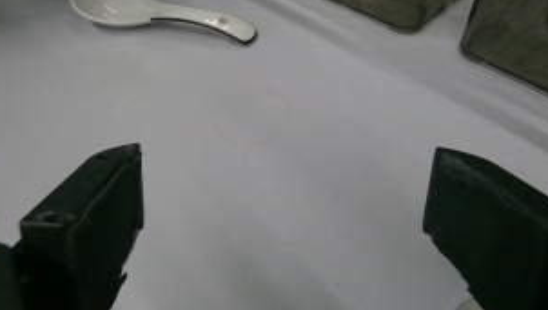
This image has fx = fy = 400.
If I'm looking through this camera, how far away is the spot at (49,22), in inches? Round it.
Depth: 11 inches.
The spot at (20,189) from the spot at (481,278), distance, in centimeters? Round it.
Somewhere around 20 centimeters.
